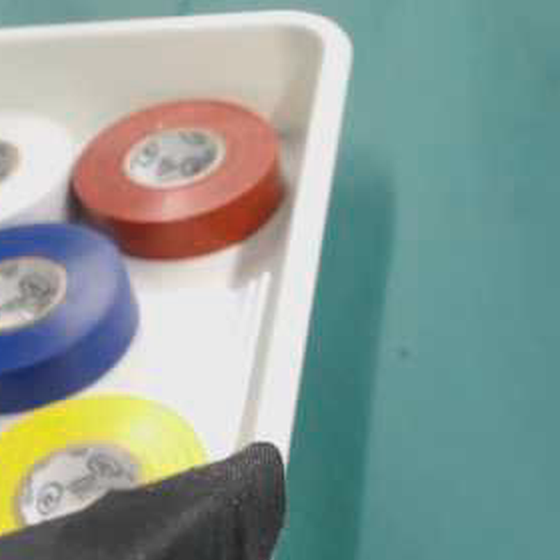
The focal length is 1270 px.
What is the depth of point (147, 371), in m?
0.422
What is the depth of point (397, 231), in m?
0.462
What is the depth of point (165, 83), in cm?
50.1
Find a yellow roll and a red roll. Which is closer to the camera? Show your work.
Yellow roll: at (79, 451), depth ≈ 37.5 cm
Red roll: at (183, 177), depth ≈ 46.2 cm
Compare the depths: 37.5 < 46.2
Answer: yellow roll
